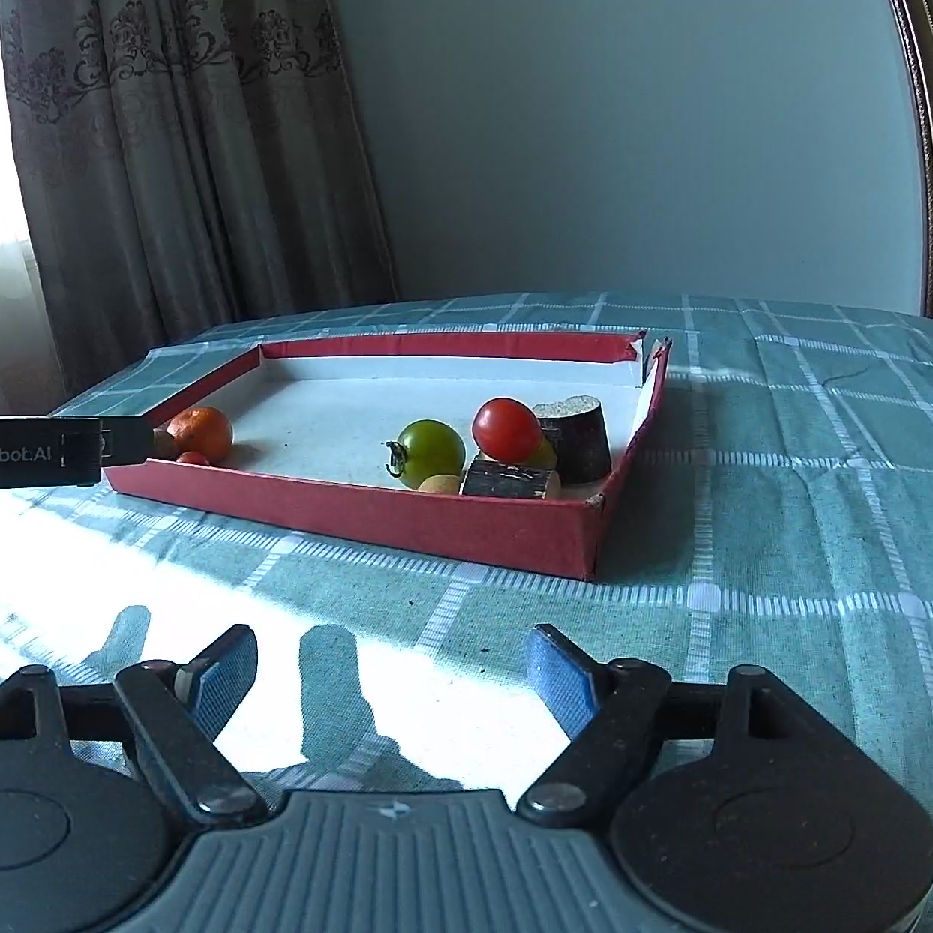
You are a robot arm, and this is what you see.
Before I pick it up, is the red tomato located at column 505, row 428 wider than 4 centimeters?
No
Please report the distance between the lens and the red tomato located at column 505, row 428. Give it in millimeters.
212
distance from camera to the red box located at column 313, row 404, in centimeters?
39.9
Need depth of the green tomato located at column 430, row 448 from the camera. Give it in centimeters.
25.7
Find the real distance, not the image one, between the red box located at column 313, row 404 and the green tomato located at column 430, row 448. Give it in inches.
6.6
